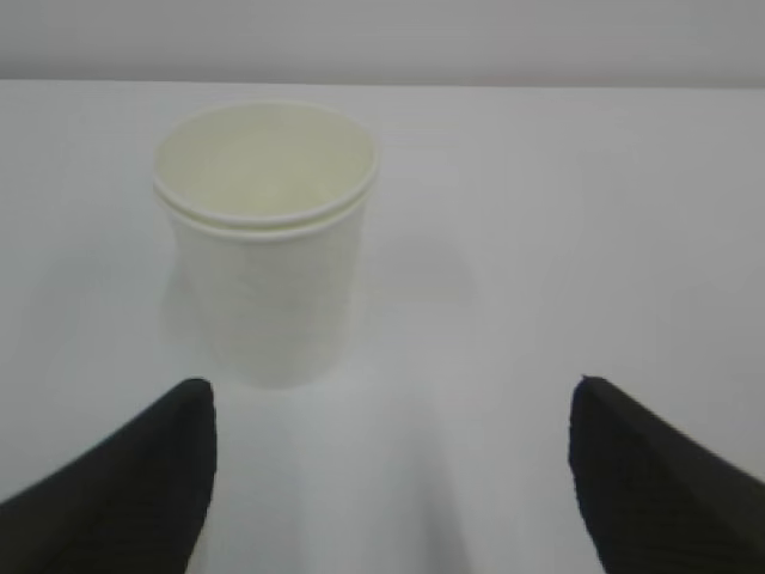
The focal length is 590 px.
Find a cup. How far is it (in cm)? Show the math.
Location: (264, 182)
Endpoints: (232, 367), (276, 102)
Size in pixels = sqrt((276 - 232)^2 + (367 - 102)^2) = 269 px
Physical size: about 9.9 cm
Depth = focal length * physical size / size in pixels = 590 * 9.9 / 269 = 21.7 cm
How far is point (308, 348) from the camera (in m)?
0.21
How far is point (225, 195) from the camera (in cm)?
20.6
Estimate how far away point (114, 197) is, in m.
0.30
